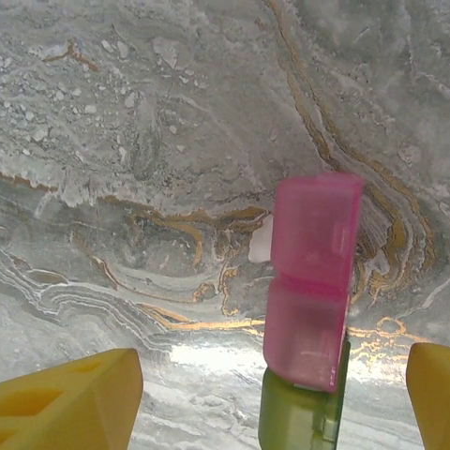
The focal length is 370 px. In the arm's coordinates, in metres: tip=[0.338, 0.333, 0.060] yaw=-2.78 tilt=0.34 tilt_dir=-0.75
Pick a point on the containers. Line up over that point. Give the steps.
Containers: pixel (306, 320)
Where the gripper would land: (281, 341)
Offset right in the picture: about 0.007 m
Offset up in the picture: about 0.007 m
Picture right, in the arm's axes = (cos(yaw), sin(yaw)) = (cos(-2.78), sin(-2.78)) = (-0.935, -0.354)
Picture up, in the arm's axes = (-sin(yaw), cos(yaw)) = (0.354, -0.935)
Move = offset right * picture right + offset up * picture up = 0.007 * (-0.935, -0.354) + 0.007 * (0.354, -0.935) = (-0.004, -0.009) m
Target = tip + move = (0.338, 0.333) + (-0.004, -0.009) = (0.334, 0.324) m
Distance to move = sqrt((-0.004)^2 + (-0.009)^2) = 0.010 m
Lined up before the move (within 0.02 m)? 0.010 < 0.02, so yes
